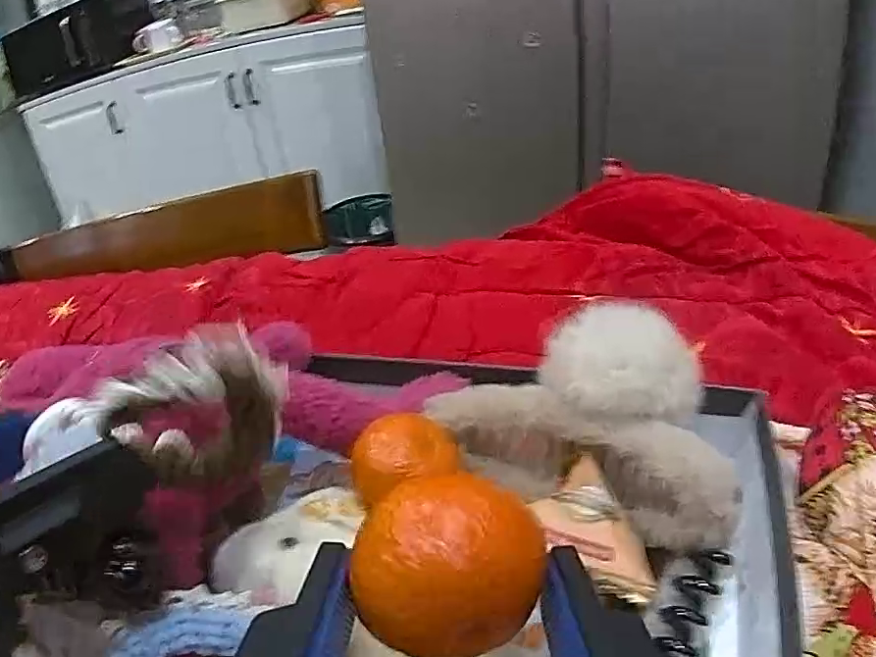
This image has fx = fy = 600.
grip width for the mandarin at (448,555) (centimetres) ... 3
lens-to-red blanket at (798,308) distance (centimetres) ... 30
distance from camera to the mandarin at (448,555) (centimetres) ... 10
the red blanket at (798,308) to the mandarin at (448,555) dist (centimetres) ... 30
